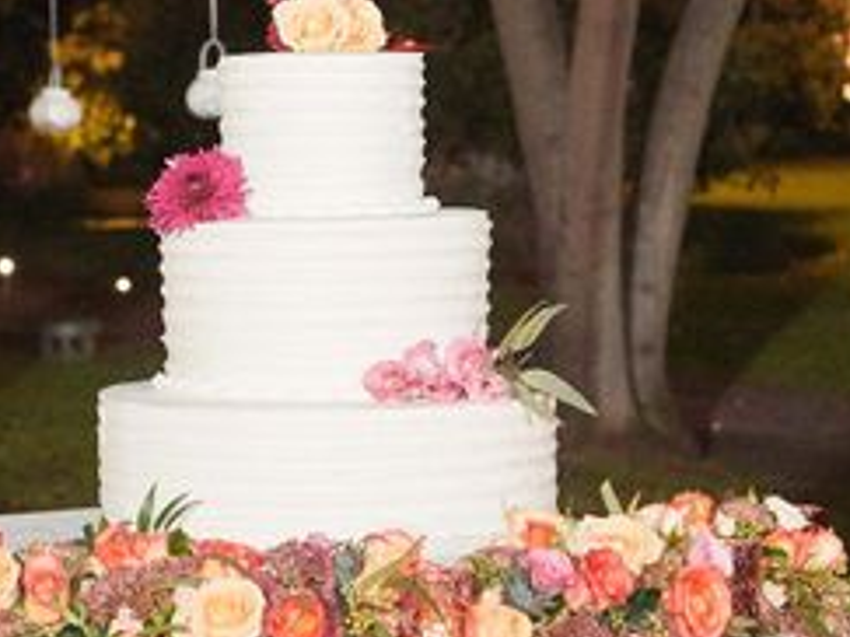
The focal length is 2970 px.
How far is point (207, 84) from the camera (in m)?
7.32
